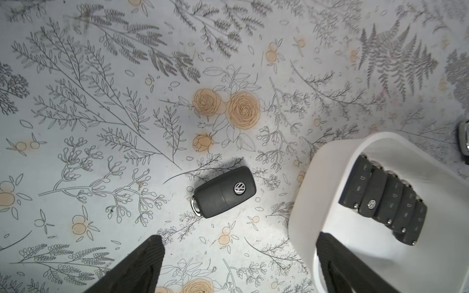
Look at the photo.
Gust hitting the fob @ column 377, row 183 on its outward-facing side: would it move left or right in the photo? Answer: left
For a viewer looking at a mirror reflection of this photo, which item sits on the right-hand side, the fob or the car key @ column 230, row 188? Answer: the car key
